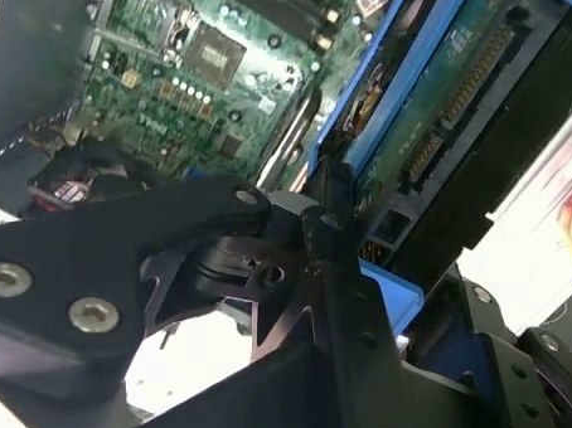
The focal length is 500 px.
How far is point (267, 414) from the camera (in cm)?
6.9
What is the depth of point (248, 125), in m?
0.45
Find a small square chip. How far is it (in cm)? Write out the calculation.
Location: (214, 56)
Edge pixels: (191, 44), (237, 68)
Size in pixels = sqrt((237 - 191)**2 + (68 - 44)**2) = 52 px
Real size ~ 4.1 cm
Distance = focal length * real size / size in pixels = 500 * 4.1 / 52 = 39.4 cm
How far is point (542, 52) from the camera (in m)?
0.10
